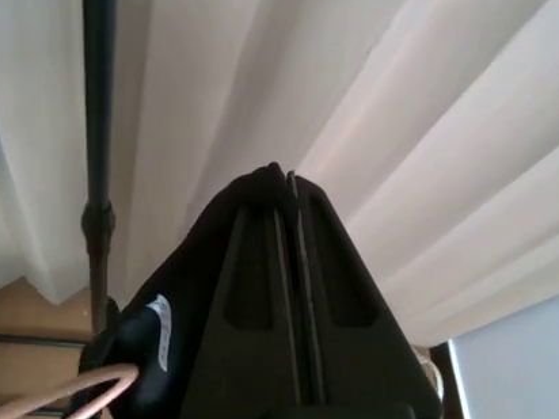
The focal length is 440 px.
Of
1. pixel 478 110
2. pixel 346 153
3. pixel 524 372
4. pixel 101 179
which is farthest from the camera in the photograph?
pixel 524 372

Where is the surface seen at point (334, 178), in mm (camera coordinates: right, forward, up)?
(93, 772, 54)

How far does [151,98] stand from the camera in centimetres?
55.1

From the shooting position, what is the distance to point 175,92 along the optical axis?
1.915 ft

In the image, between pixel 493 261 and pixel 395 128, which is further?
pixel 493 261

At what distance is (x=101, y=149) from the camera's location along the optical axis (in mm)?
360

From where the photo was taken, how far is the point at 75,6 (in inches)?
20.00

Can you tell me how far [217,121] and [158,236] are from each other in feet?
1.102

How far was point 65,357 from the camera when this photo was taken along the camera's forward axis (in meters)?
1.111

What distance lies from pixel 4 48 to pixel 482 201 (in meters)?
0.744

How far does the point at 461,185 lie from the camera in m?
0.756

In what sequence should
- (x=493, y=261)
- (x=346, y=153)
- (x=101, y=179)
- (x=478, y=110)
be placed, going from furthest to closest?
(x=493, y=261) > (x=346, y=153) > (x=478, y=110) > (x=101, y=179)

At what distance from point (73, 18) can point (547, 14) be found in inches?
20.97

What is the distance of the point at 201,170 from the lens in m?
0.796

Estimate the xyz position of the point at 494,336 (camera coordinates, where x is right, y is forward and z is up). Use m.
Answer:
(0.603, 1.282, -0.358)

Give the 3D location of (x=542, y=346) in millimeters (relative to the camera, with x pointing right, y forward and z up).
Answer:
(650, 1137, -340)

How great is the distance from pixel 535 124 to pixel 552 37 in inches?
5.86

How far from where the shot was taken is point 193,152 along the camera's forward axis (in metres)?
0.742

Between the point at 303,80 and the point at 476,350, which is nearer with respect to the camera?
the point at 303,80

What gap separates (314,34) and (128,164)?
33.4 cm

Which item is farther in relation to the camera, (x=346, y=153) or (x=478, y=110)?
(x=346, y=153)

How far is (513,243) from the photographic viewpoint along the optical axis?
896 mm

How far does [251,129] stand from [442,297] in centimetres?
73.7
